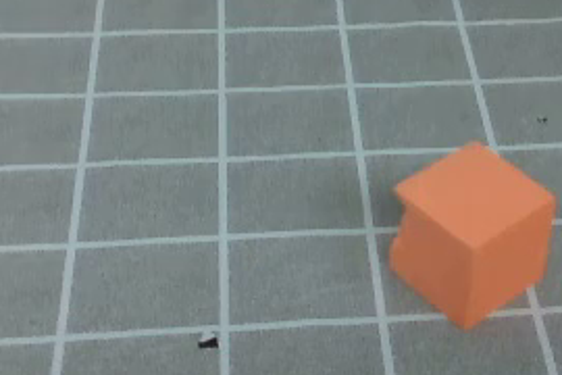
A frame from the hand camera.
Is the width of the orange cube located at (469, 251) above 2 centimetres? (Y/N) Y
